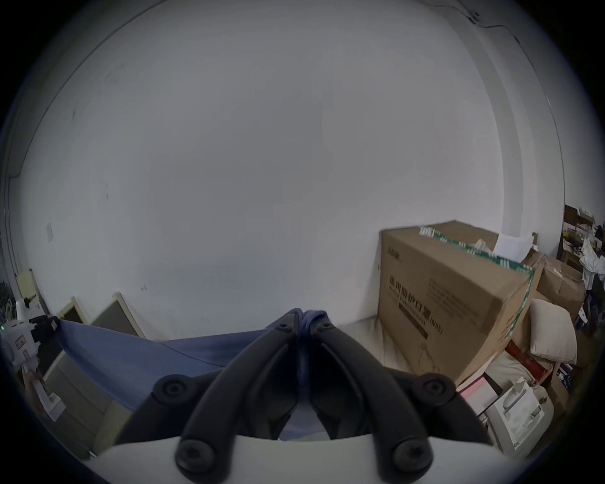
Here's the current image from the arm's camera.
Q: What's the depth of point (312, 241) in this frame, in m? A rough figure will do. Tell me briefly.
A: It's 0.75 meters away.
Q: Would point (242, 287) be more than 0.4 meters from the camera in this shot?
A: yes
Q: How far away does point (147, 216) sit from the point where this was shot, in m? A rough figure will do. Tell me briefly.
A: Approximately 0.62 meters.
